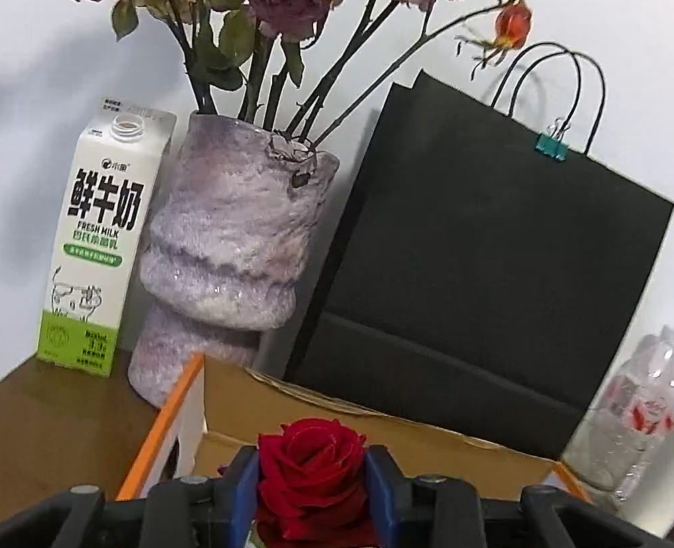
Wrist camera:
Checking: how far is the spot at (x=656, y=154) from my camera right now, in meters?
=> 0.474 m
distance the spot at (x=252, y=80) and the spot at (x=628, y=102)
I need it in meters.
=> 0.402 m
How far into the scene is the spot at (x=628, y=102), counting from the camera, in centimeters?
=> 46.3 cm
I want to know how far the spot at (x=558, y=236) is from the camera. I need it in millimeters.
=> 384 mm
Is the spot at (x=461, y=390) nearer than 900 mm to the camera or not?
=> yes
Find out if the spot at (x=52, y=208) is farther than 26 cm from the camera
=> yes
